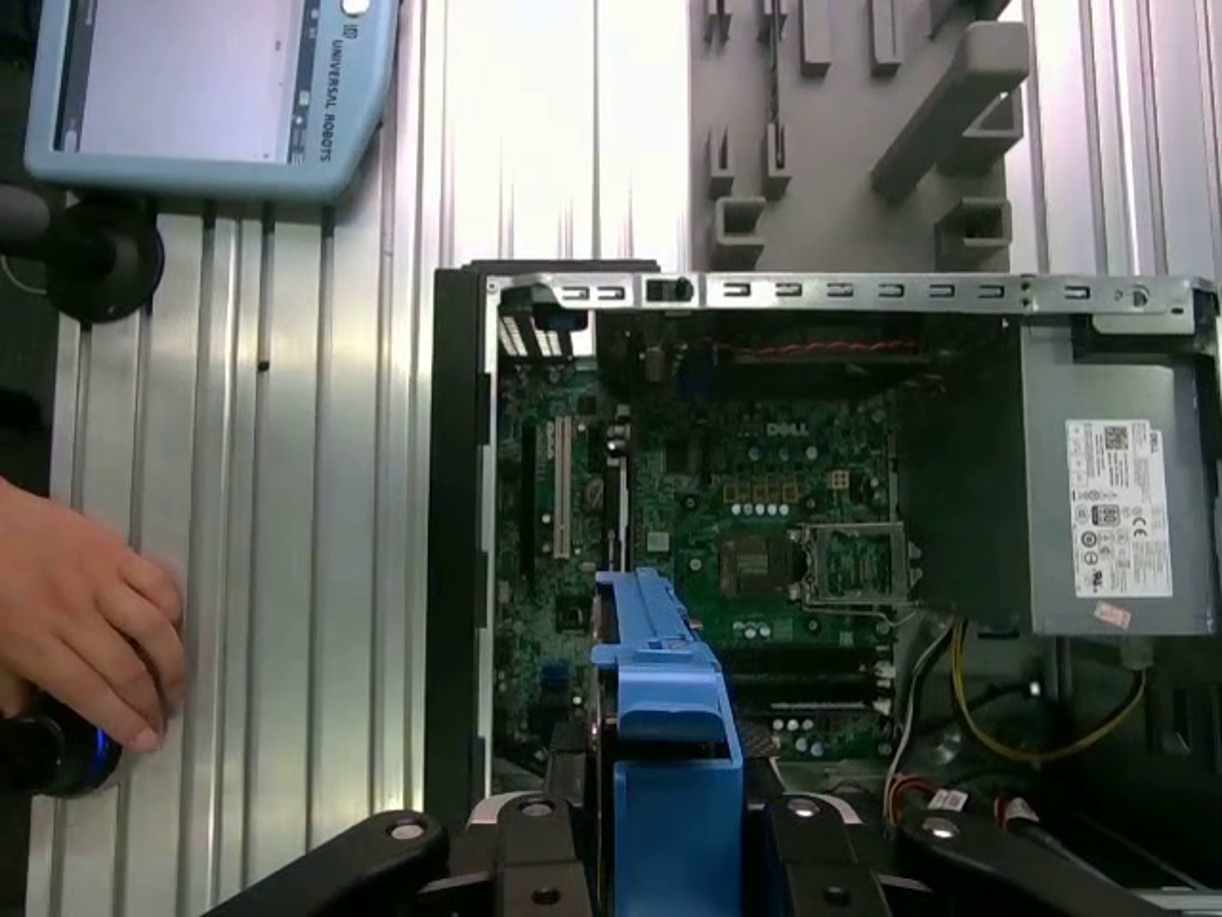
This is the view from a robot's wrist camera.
The span of the white printed sticker at (1117, 476) from edge to edge is 4 cm.
The longest side of the white printed sticker at (1117, 476) is approximately 8 cm.
Of the motherboard at (757, 501) and the white printed sticker at (1117, 476), the more remote from the camera is the motherboard.
